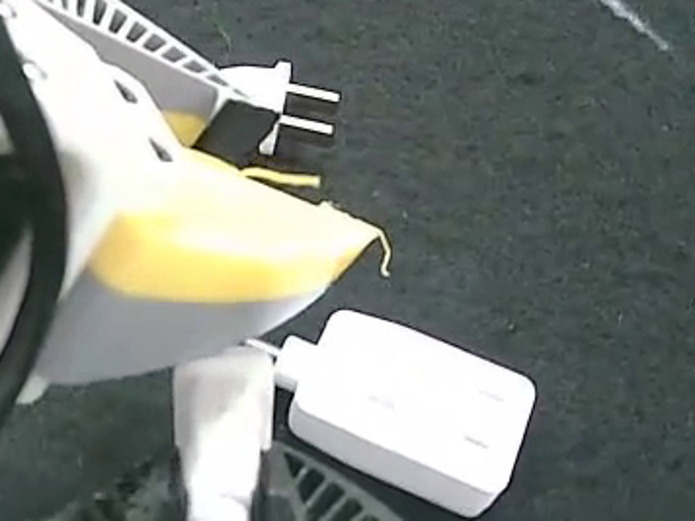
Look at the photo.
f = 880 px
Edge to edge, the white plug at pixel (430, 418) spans 0.03 m.
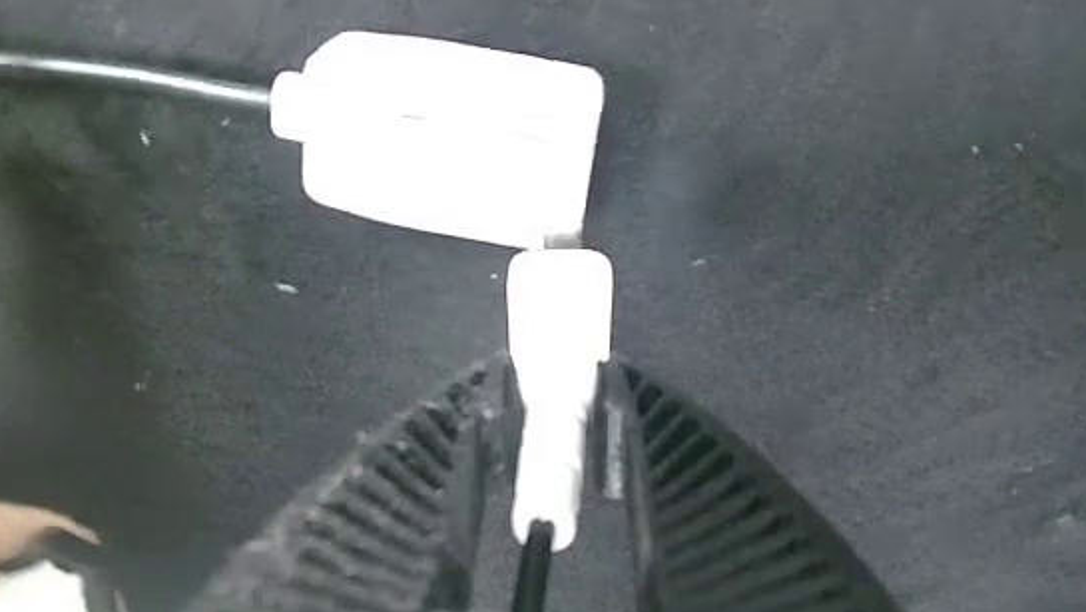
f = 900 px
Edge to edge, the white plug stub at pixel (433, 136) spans 0.03 m.
